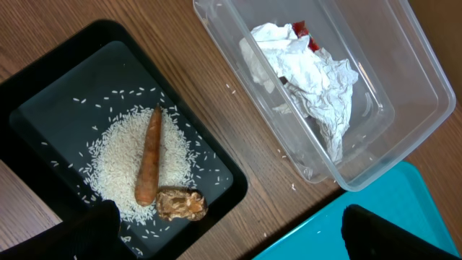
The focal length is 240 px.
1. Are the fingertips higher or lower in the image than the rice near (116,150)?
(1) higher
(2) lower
2
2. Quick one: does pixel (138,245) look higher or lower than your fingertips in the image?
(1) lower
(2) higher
1
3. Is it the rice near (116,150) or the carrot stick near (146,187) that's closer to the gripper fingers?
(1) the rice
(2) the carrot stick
2
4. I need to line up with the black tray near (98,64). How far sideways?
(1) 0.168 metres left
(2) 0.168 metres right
1
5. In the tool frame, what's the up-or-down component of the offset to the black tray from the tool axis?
0.018 metres up.
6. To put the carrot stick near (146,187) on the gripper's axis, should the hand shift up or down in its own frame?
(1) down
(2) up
1
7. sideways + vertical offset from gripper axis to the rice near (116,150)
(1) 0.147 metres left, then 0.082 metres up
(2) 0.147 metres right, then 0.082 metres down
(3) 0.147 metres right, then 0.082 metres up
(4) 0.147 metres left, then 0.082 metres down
4
